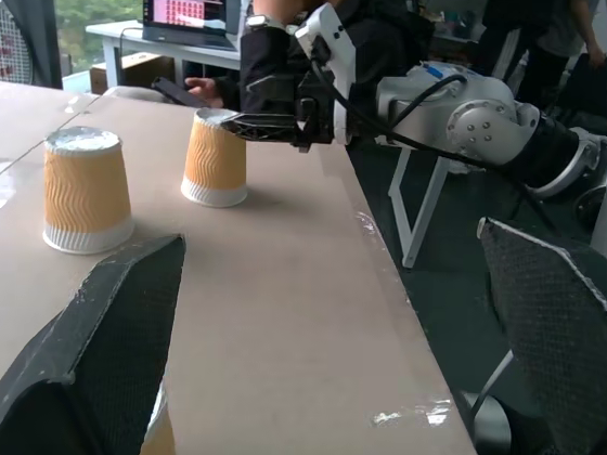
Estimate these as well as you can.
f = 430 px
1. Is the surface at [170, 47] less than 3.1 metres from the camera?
Yes
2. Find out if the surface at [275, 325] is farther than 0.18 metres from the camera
Yes
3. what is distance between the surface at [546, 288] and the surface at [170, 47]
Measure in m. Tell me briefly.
Around 1.402 metres, point to point.
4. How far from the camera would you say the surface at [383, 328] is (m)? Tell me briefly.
0.322 metres from the camera.
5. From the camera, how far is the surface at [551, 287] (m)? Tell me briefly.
I'd estimate 0.076 metres.
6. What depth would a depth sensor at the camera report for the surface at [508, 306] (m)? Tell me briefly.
Its depth is about 0.092 metres.
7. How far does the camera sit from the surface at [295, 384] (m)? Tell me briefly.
It's about 0.264 metres away.
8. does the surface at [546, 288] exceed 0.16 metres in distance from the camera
No
